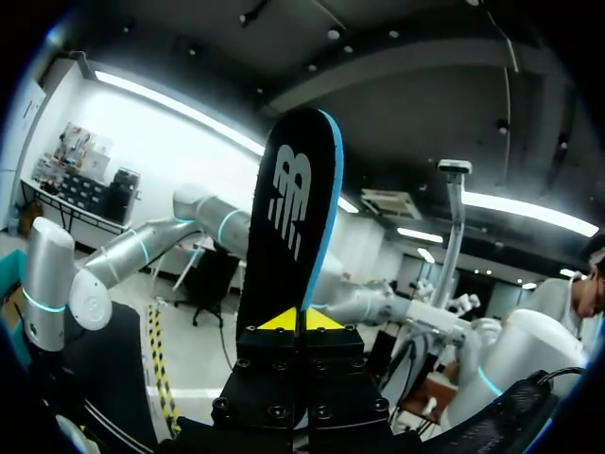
Report the depth value at the spot at pixel (x=336, y=348). Use centimeters. Round it. -> 8cm
What's the depth of the spot at pixel (x=443, y=364) in this frame? Use centimeters. Round it. -> 218cm
Let me know whether the spot at pixel (x=216, y=141) is farther from the camera than 140cm. -> yes
Estimate how far from the lens the spot at pixel (x=190, y=123) is. Use centimeters. Round it. -> 238cm
The spot at pixel (x=241, y=144) — depth? Use centimeters. Round it. -> 297cm
depth of the spot at pixel (x=174, y=167)
Use centimeters. Round it. -> 239cm
what is distance between the spot at pixel (x=174, y=167) and the spot at pixel (x=336, y=348)
Use centimeters. Round it. -> 317cm
